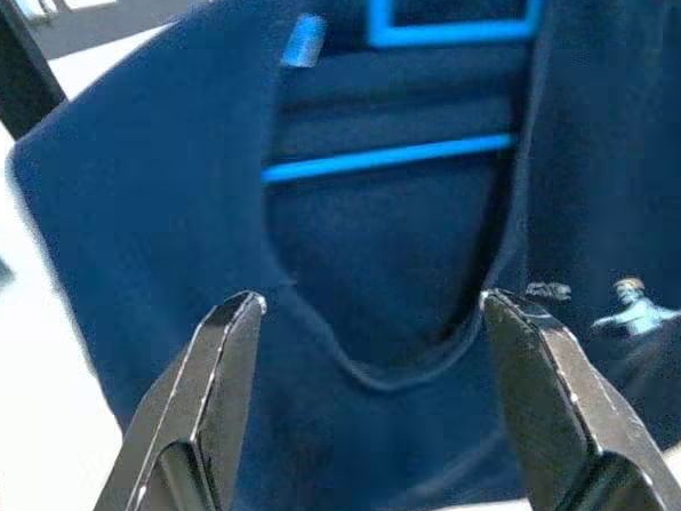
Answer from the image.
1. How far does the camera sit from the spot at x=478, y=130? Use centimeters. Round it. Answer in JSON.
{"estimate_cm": 20}
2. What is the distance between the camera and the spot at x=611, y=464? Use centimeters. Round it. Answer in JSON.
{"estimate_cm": 7}
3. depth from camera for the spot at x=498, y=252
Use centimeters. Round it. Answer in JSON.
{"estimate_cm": 23}
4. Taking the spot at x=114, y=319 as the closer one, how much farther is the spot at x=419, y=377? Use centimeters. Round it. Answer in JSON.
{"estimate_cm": 5}
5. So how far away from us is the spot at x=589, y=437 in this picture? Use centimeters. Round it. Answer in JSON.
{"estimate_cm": 7}
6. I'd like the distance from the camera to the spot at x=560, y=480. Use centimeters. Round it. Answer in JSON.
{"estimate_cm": 8}
